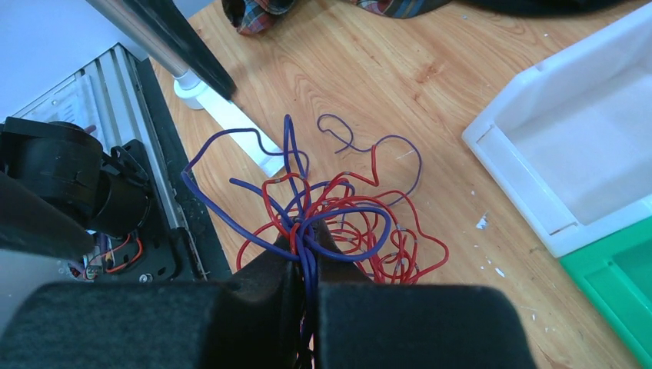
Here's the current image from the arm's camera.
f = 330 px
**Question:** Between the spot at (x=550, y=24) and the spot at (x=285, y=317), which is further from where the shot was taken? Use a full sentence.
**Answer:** Of the spot at (x=285, y=317) and the spot at (x=550, y=24), the one farther from the camera is the spot at (x=550, y=24).

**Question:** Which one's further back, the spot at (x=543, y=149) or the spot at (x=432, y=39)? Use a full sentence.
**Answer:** In this photo, of the spot at (x=543, y=149) and the spot at (x=432, y=39), the more distant one is the spot at (x=432, y=39).

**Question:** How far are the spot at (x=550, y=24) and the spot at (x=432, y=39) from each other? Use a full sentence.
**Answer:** From the spot at (x=550, y=24) to the spot at (x=432, y=39) it is 11.4 centimeters.

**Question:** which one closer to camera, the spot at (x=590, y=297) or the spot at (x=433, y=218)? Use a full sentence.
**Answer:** Looking at the spot at (x=590, y=297) and the spot at (x=433, y=218), the camera sits closer to the spot at (x=590, y=297).

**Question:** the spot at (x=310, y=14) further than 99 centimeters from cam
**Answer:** no

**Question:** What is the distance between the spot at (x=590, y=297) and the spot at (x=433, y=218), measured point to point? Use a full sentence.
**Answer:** In the real scene, the spot at (x=590, y=297) and the spot at (x=433, y=218) are separated by 12.0 centimeters, point to point.

